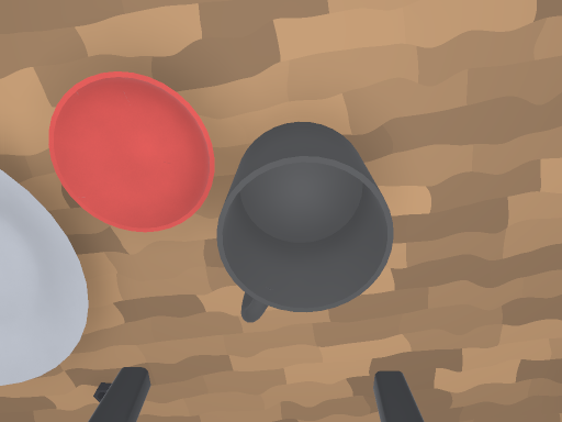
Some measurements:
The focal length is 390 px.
How far apart, point to point, are the bowl at (131,152) and the nut at (101,390), in cm?
=> ~22.7 cm
How far off is the spot at pixel (105,111) from the mug at (303,222), in cm?
=> ~15.1 cm
Along the viewing direction, how far away is the nut at (101,390), in cm?
=> ~35.1 cm
Looking at this photo, would you say the bowl at (131,152) is nearer to the camera than the spot at pixel (520,396)? Write 1 for yes and 0 for no.
=> 1
Determine whether the mug at (303,222) or the spot at pixel (226,226) is closer to the camera.
=> The spot at pixel (226,226)
